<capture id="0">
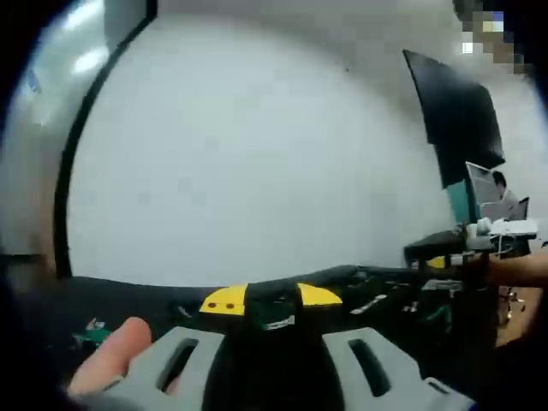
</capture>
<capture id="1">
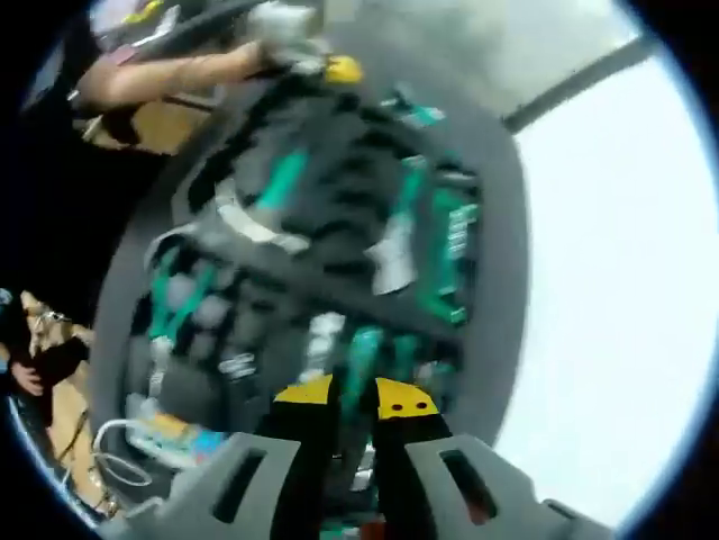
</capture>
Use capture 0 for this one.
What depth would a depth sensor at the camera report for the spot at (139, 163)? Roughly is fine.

The estimated depth of the spot at (139, 163) from the camera is 490 millimetres.

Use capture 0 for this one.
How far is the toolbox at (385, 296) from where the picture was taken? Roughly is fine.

Measured from the camera, the toolbox at (385, 296) is 288 millimetres away.

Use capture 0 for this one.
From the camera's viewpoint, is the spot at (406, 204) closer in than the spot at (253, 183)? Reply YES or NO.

NO

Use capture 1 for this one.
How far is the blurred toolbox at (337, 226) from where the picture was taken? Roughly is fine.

The depth at the blurred toolbox at (337, 226) is 246 millimetres.

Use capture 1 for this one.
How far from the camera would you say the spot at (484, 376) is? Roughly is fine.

Relative to the camera, the spot at (484, 376) sits at a depth of 320 millimetres.

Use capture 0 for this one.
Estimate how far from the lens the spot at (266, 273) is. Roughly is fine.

The depth at the spot at (266, 273) is 651 millimetres.

